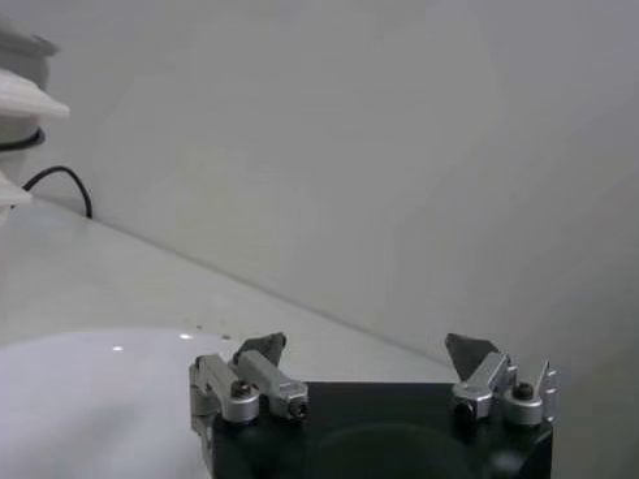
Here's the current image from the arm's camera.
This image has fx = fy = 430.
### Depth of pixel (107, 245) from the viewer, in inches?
approximately 22.4 inches

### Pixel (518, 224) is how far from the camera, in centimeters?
approximately 51.0 centimeters

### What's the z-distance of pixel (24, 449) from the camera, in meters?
approximately 0.259 meters

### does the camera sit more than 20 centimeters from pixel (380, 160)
yes

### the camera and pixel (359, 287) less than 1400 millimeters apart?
yes

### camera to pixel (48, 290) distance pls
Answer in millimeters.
approximately 431 millimeters

